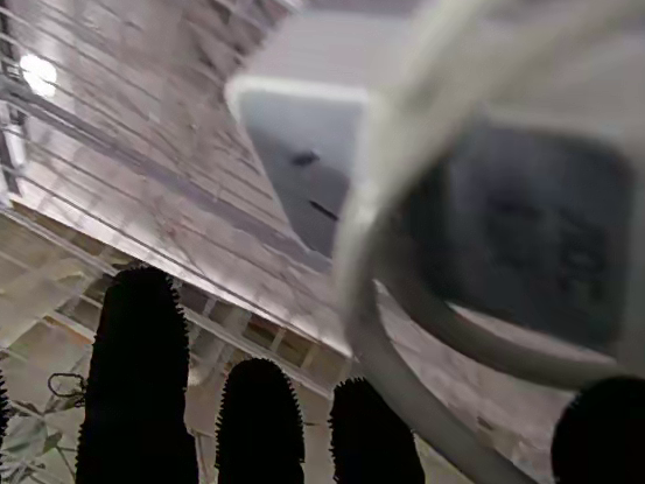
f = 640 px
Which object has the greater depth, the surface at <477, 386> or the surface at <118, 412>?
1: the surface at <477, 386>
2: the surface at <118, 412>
1
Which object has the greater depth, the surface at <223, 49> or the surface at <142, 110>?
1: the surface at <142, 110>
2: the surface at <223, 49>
1
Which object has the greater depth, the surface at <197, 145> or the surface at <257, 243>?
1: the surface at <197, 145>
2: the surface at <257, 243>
2
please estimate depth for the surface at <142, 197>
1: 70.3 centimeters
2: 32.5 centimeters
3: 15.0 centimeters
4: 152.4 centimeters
2
